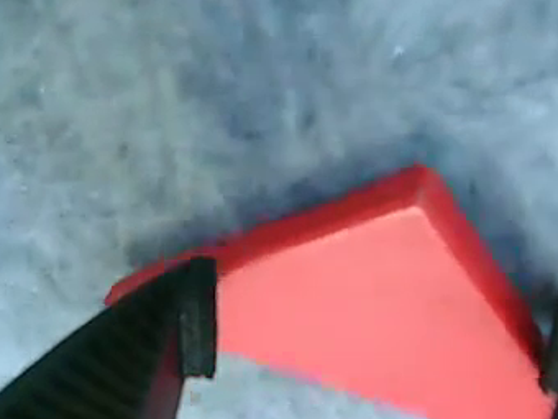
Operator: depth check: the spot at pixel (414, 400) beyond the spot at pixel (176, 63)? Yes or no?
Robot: yes
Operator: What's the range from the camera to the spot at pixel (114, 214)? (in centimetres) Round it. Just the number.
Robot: 14
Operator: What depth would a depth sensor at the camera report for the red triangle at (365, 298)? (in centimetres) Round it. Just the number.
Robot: 12
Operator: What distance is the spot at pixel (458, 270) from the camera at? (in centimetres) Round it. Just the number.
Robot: 11
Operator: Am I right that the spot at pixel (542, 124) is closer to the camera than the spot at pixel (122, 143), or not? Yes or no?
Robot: yes
